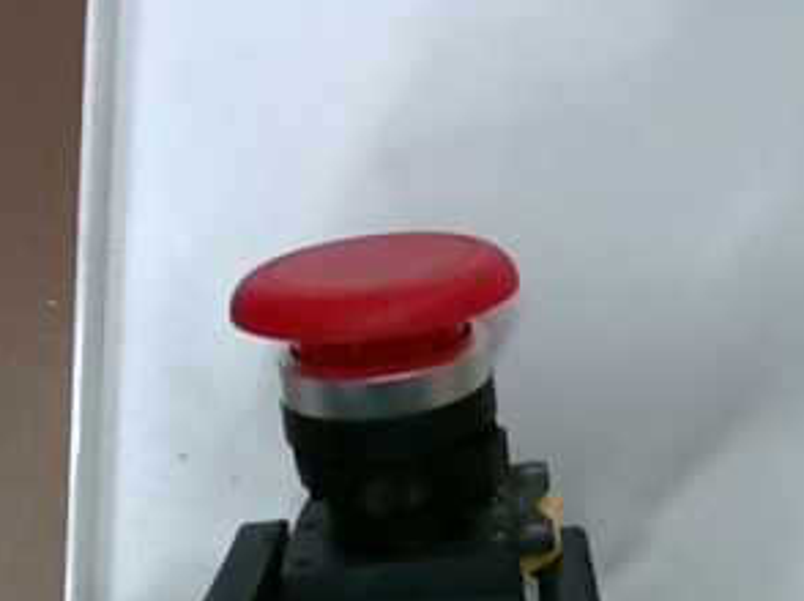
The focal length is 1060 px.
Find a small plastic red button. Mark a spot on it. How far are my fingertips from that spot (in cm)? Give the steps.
Where the fingertips would meet: at (412, 580), depth: about 16.4 cm
Small plastic red button: at (370, 307), depth: about 13.7 cm
Ahead = object depth - fingertip depth = 13.7 - 16.4 = -2.7 cm
Right of the fingertips: about -0.4 cm
Down from the fingertips: about -4.5 cm
Total distance = sqrt(ahead^2 + right^2 + down^2) = sqrt((-2.7)^2 + (-0.4)^2 + (-4.5)^2) = 5.3 cm
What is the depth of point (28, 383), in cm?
34.8
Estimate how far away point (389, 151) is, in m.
0.176
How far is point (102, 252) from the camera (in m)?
0.178
